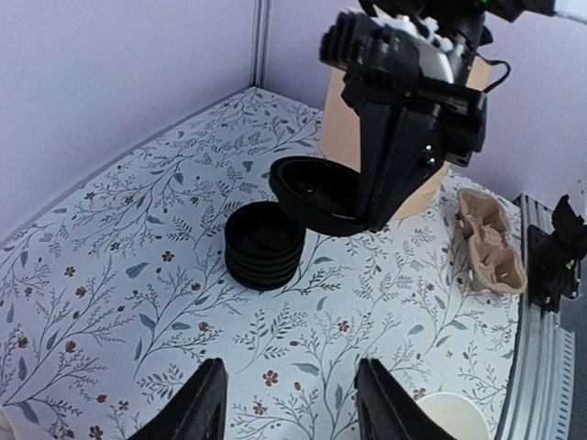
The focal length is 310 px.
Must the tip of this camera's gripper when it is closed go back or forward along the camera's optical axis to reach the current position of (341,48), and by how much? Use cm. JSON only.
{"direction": "forward", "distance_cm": 2.5}

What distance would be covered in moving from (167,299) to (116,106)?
36.1 cm

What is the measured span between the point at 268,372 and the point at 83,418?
20.9 cm

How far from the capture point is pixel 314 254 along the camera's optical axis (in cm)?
41.4

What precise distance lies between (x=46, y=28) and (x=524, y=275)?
77.5 cm

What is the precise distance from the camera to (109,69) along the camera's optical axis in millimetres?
423

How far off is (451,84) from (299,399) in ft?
1.006

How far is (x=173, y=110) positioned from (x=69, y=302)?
1.454ft

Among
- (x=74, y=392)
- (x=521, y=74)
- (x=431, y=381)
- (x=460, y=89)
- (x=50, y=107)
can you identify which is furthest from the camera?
(x=521, y=74)

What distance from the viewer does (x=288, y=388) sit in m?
0.290

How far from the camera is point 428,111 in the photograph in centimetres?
16.8

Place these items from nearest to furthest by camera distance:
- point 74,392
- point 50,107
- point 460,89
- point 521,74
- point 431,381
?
1. point 460,89
2. point 74,392
3. point 431,381
4. point 50,107
5. point 521,74

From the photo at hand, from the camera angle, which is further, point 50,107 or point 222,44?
point 222,44

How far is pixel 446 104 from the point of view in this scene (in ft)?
0.548

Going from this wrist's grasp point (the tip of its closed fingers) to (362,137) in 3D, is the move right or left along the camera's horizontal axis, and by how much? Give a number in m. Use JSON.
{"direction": "right", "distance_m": 0.046}

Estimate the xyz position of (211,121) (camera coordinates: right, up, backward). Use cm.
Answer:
(-16.5, 19.5, -61.5)

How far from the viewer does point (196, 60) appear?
0.589m

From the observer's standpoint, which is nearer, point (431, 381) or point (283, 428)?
point (283, 428)

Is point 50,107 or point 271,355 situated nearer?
point 271,355

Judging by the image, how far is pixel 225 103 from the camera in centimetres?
67.6

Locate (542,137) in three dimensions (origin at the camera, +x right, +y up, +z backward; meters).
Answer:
(0.536, 0.168, -0.503)

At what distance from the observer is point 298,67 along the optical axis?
724mm

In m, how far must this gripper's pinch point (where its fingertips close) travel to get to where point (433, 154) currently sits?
0.166

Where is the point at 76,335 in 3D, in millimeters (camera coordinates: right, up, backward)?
(-249, -140, -287)

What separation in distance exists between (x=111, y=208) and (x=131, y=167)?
3.99 inches

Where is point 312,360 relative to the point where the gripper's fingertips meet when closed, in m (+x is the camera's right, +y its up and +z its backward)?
(0.023, -0.106, -0.221)

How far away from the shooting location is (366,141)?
0.634 ft
